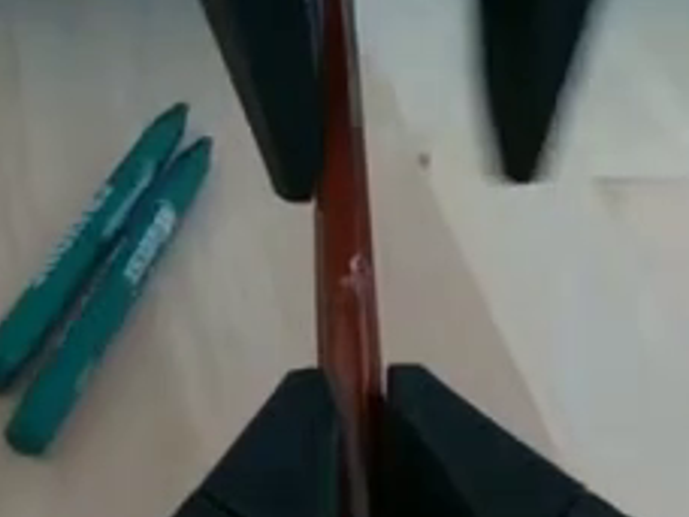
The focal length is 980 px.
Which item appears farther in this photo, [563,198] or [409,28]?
[409,28]

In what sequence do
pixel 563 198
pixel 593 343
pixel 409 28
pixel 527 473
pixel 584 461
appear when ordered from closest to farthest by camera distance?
pixel 527 473, pixel 584 461, pixel 593 343, pixel 563 198, pixel 409 28

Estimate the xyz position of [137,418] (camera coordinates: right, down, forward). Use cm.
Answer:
(-3.7, 2.8, 17.1)

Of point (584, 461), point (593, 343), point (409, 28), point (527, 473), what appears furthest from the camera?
point (409, 28)

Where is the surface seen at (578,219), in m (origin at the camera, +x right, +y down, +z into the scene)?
(0.056, -0.010, 0.245)

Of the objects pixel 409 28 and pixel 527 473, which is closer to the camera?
pixel 527 473

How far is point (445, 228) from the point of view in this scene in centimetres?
22.9

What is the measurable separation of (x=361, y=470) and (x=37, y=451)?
8.2 cm

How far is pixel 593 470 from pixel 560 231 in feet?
0.219

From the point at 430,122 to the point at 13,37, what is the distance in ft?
0.350

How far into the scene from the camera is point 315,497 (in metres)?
0.074

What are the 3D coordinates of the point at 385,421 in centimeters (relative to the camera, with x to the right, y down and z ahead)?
(0.4, 1.6, 9.5)

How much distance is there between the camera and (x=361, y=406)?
3.98 inches

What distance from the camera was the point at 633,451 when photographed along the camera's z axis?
199mm

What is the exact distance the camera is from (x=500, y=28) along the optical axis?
0.142 meters

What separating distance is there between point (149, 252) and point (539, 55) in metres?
0.091

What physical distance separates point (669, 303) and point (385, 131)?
7.8 centimetres

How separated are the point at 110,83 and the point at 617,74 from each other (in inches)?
6.01

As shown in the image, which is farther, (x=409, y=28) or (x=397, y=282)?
(x=409, y=28)

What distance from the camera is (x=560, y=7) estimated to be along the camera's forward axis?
0.132 meters

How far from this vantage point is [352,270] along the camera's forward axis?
0.388ft

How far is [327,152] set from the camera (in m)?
0.131

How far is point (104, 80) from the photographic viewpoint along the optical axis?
0.756ft
